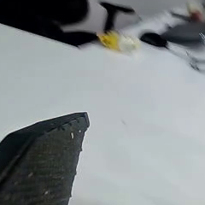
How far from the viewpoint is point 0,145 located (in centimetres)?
7.3

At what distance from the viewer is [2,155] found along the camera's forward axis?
68 millimetres

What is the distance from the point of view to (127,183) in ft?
1.016

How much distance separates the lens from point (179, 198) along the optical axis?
29.4 cm

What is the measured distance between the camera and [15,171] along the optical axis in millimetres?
63

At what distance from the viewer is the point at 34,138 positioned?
72mm

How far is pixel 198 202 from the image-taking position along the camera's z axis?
290mm

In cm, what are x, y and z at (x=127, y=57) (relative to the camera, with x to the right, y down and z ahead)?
(6.5, -11.7, 68.0)

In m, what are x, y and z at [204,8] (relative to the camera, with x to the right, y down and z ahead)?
(0.426, -0.400, 1.032)

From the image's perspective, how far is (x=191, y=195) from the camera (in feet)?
0.980

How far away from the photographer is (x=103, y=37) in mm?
703

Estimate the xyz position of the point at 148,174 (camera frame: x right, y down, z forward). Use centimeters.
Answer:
(5.7, 9.1, 32.4)
